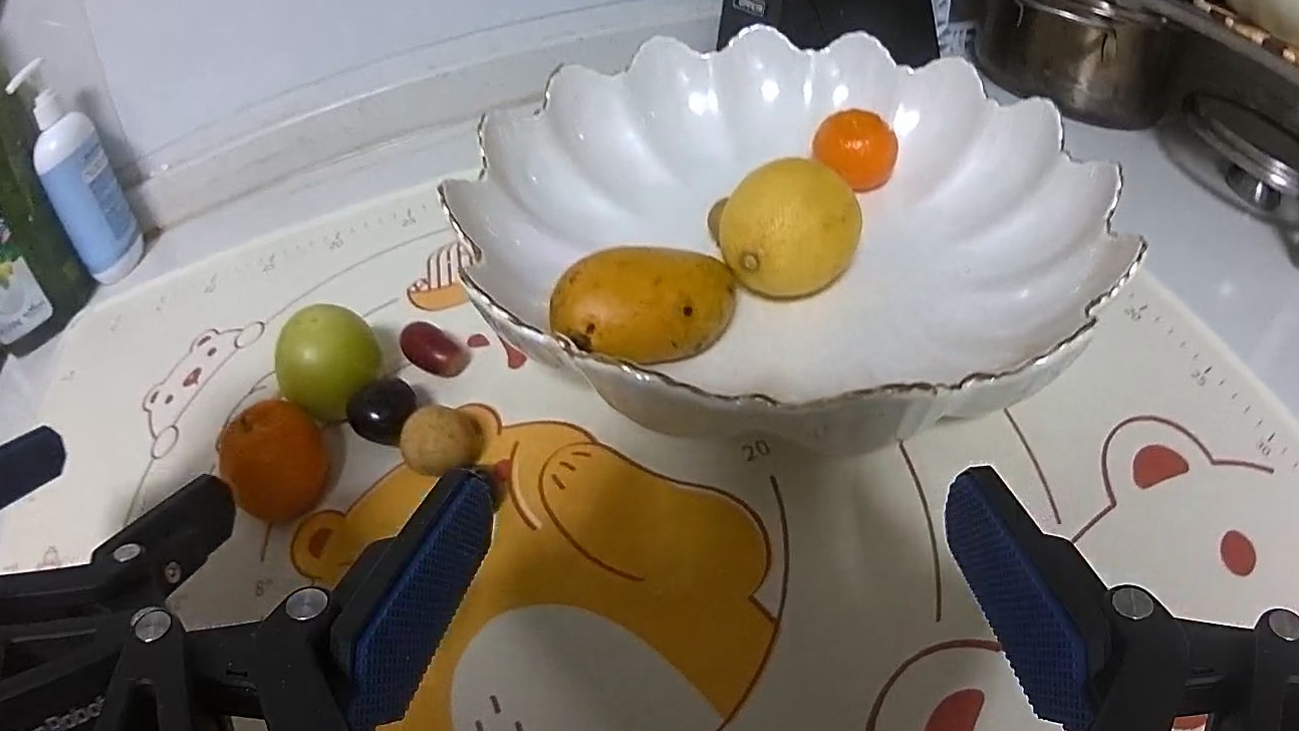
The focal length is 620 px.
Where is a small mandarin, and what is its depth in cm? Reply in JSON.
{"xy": [855, 148], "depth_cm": 30.6}
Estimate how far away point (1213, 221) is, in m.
0.330
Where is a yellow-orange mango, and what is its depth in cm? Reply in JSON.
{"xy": [643, 302], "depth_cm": 20.9}
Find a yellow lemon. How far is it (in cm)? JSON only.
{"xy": [790, 227], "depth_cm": 23.0}
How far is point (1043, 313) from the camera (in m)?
0.222
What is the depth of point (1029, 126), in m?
0.282
